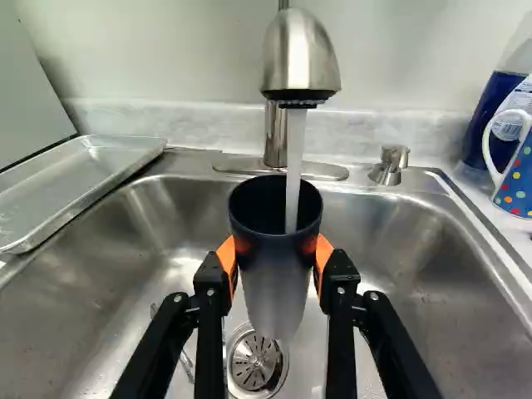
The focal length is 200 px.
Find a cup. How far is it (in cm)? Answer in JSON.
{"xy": [276, 259], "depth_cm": 12.9}
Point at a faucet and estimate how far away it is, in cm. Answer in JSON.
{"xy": [385, 174], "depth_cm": 34.4}
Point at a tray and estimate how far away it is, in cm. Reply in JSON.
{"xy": [58, 183], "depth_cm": 35.0}
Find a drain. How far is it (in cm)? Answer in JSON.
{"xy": [258, 359], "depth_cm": 33.6}
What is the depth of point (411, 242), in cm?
32.9
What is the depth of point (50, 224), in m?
0.23
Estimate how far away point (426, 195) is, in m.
0.32
